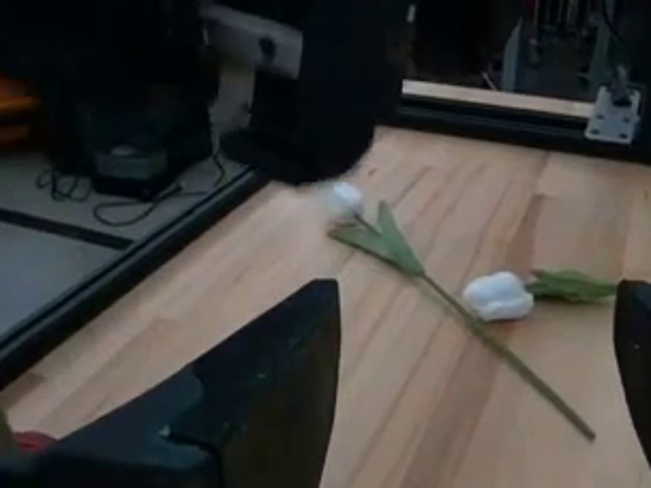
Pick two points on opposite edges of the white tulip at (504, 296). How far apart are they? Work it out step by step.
True size ≈ 4.9 cm
Endpoints: (463, 296), (532, 296)
Size in the image = 532 − 463 = 69 px
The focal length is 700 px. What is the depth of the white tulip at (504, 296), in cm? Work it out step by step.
Distance from the camera = focal length × true size ÷ size in the image = 700 × 4.9 ÷ 69 = 49.7 cm
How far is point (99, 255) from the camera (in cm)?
206.4
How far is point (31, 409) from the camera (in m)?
0.404
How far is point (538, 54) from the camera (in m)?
3.438
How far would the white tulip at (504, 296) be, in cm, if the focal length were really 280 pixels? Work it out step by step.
Distance from the camera = focal length × true size ÷ size in the image = 280 × 4.9 ÷ 69 = 19.9 cm
